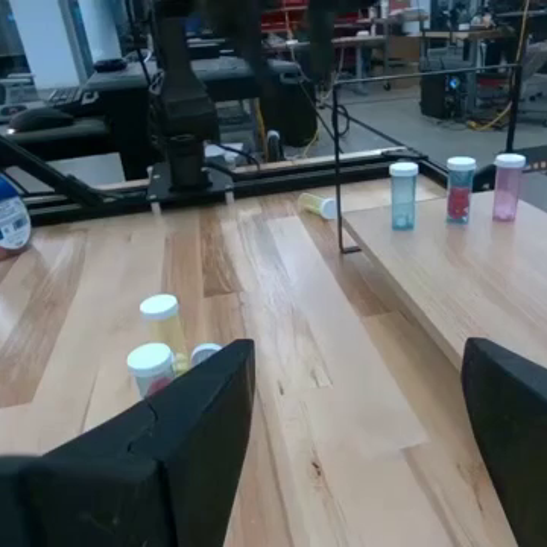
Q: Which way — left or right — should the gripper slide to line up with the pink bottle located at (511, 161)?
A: right
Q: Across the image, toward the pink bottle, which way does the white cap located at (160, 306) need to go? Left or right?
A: right
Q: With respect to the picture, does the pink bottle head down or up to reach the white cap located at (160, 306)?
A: down
